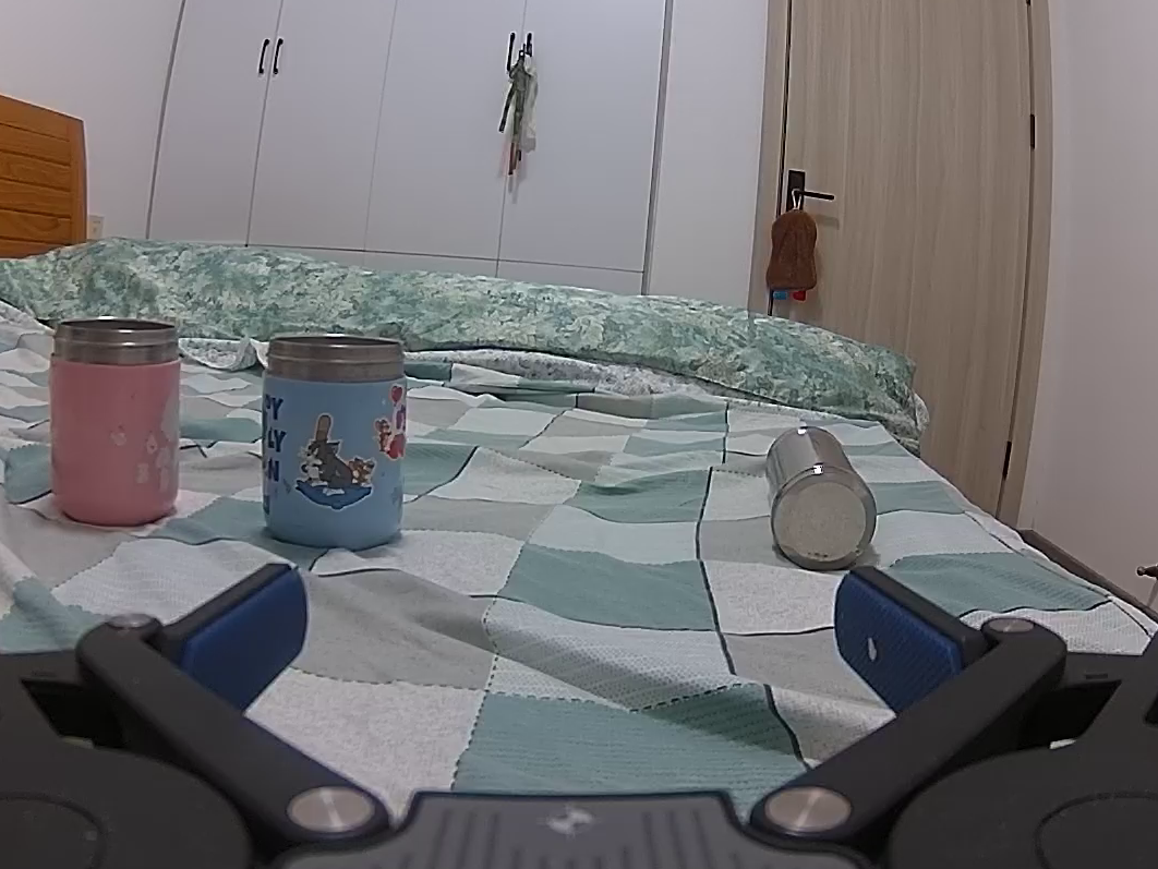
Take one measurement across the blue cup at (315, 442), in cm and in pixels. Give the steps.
True size ≈ 7.8 cm
Endpoints: (264, 442), (405, 442)
Size in pixels = 405 - 264 = 141 px
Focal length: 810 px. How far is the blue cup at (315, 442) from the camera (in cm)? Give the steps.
Depth = focal length · true size / size in pixels = 810 · 7.8 / 141 = 44.8 cm
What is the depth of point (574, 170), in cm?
235.8
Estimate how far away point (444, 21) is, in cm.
237.3
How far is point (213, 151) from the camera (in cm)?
250.6
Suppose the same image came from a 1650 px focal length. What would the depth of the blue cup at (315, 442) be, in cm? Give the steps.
Depth = focal length · true size / size in pixels = 1650 · 7.8 / 141 = 91.3 cm
